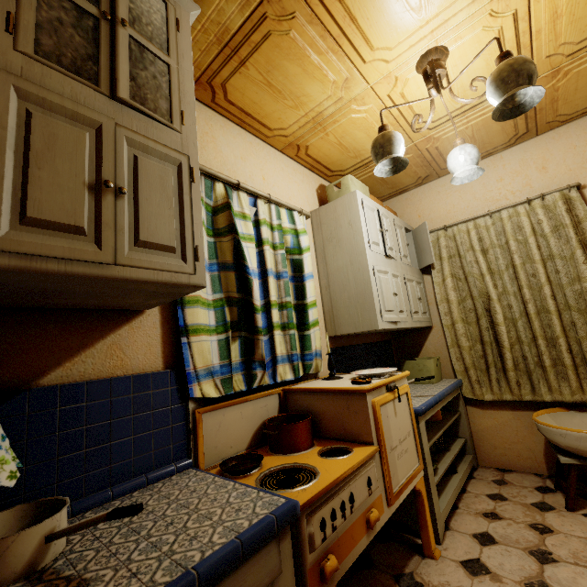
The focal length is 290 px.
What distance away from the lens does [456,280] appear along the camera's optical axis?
295cm

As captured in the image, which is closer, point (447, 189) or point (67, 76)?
point (67, 76)

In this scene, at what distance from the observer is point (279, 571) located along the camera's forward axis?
2.83 feet

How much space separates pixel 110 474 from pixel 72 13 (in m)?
1.58

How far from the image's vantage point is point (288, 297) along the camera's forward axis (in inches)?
80.1

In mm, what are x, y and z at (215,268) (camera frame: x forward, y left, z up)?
(1706, 456, 147)

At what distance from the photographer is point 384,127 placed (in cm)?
176

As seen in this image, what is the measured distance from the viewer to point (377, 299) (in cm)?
221

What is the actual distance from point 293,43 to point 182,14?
619 millimetres

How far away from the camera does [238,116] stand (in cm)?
206

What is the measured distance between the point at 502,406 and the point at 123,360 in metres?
3.12

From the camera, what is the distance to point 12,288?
0.81 m

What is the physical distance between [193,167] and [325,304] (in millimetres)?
1603

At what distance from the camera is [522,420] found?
2611 millimetres

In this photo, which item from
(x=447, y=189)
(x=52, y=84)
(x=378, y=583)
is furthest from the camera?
(x=447, y=189)

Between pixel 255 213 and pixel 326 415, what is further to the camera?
pixel 255 213

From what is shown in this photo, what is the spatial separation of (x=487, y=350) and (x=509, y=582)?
1717 mm

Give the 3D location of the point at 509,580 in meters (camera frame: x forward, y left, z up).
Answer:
(1.51, -1.11, -1.48)

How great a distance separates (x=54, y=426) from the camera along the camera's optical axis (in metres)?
1.03

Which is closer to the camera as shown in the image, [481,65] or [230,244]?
[230,244]

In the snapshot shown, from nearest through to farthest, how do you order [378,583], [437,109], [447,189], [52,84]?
1. [52,84]
2. [378,583]
3. [437,109]
4. [447,189]

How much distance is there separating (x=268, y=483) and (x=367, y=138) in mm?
2519

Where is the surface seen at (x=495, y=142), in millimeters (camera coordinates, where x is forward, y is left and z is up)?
(2697, -1859, 1387)
